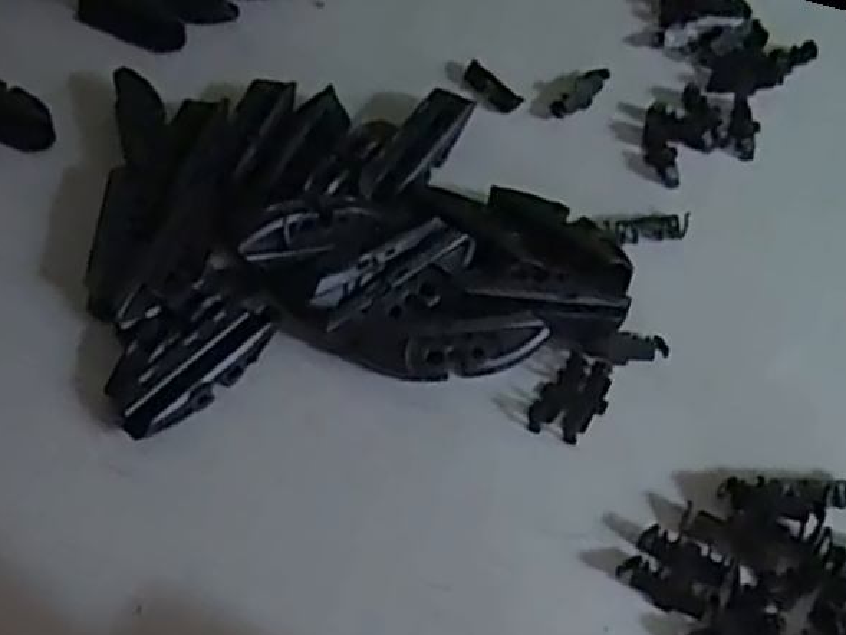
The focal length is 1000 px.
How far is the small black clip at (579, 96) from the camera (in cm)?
46.8
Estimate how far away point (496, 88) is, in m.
0.47
